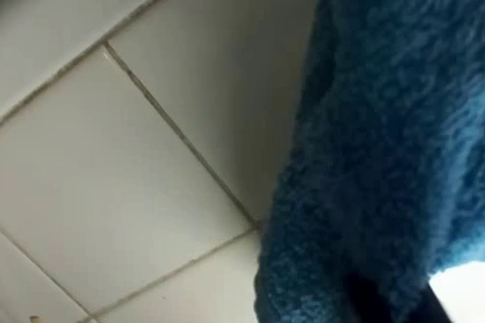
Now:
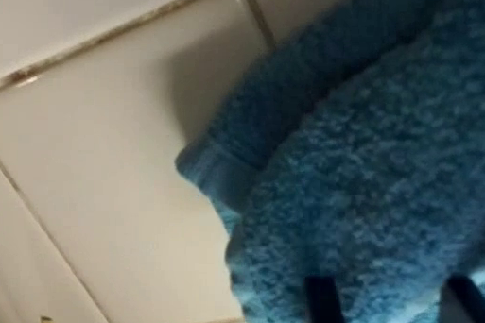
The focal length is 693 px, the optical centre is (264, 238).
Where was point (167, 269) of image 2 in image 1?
[111, 251]
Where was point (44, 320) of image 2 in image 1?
[33, 319]
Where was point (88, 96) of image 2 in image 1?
[27, 141]
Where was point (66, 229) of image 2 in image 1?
[34, 241]
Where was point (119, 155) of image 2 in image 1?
[57, 176]
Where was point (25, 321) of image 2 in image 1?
out of view
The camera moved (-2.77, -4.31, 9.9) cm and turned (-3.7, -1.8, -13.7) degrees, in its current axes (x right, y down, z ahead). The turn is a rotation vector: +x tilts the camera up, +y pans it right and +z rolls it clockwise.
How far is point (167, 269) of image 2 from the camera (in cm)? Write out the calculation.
Same point in image 1: (111, 251)
Lens distortion: small
With the camera's turn undone = (111, 251) rotated by (3.7, 1.8, 13.7) degrees = (140, 173)
Parallax in y = 173 − 269 = -96 px
Pixels from centre = 173 − 238 = -65 px
Depth = (focal length × move down − pixels from centre × move ahead) / parallax = (693 × (-4.31) − (-65) × 9.9) / (-96) = (-2986.83 − (-643.5)) / (-96) = -2343.33 / (-96) = 24.4 cm
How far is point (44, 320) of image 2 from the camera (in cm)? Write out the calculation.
Same point in image 1: (33, 319)
Lens distortion: small
With the camera's turn undone = (33, 319) rotated by (3.7, 1.8, 13.7) degrees = (50, 220)
Parallax in y = 220 − 320 = -100 px
Pixels from centre = 220 − 238 = -18 px
Depth = (focal length × move down − pixels from centre × move ahead) / parallax = (693 × (-4.31) − (-18) × 9.9) / (-100) = (-2986.83 − (-178.2)) / (-100) = -2808.63 / (-100) = 28.1 cm
